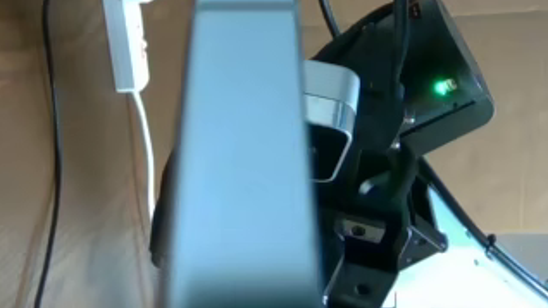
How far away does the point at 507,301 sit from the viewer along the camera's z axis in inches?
14.93

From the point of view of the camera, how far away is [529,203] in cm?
105.2

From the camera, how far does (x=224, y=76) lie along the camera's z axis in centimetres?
7.9

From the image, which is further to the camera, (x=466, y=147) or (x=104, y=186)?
(x=466, y=147)

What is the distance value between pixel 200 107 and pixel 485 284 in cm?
33.4

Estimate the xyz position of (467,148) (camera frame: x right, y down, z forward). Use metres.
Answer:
(0.344, -0.012, 1.027)

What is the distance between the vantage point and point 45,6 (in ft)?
1.51

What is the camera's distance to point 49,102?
1.542 feet

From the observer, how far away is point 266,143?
0.241ft

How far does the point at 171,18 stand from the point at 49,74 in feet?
1.36

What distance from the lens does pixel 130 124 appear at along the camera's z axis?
66.5cm

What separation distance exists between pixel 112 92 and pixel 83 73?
3.08 inches

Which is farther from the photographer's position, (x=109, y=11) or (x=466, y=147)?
(x=466, y=147)

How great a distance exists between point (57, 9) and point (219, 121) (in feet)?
1.53

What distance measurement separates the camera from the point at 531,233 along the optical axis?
107.1 cm

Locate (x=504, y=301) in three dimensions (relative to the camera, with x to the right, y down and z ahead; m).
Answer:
(0.146, 0.094, 0.378)

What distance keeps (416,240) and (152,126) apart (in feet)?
1.63

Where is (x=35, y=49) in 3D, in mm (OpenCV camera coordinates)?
(-198, -87, 446)

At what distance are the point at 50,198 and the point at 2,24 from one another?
0.15 meters

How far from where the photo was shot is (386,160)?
285 millimetres
